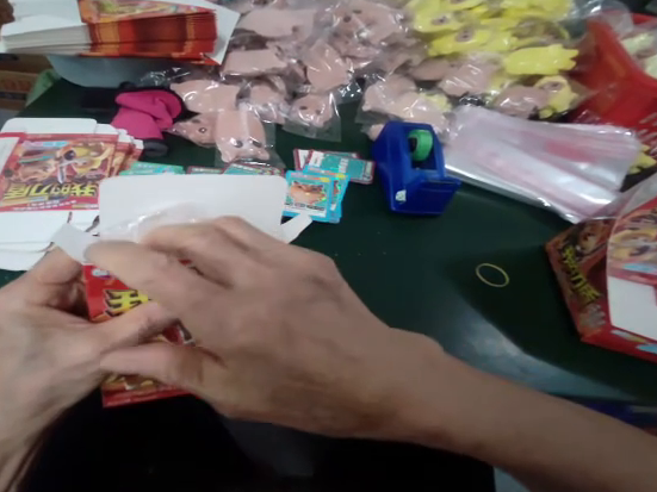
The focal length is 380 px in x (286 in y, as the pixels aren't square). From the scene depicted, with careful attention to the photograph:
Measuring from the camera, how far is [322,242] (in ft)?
1.330

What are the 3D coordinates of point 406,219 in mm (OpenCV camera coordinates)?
(86, -45, 461)

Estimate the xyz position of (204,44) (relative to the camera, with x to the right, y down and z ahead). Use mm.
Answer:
(-156, -345, 424)

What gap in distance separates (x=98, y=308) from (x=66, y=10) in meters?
0.513

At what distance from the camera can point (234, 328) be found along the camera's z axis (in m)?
0.118

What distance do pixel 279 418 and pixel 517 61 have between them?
808 mm

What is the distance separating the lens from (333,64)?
0.567 m

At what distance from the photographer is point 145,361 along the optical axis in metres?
0.141

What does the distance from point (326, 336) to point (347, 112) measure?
56.3 cm

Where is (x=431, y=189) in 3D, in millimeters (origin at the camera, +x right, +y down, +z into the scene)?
(105, -81, 415)

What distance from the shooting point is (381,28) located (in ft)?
1.858

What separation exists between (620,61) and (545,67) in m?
0.137

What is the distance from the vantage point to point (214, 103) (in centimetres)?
48.0

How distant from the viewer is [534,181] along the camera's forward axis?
1.679 ft

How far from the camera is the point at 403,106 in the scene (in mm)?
565

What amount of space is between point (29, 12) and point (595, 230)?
68.9cm

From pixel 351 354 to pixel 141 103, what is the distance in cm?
48.4

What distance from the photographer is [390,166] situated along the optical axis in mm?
464
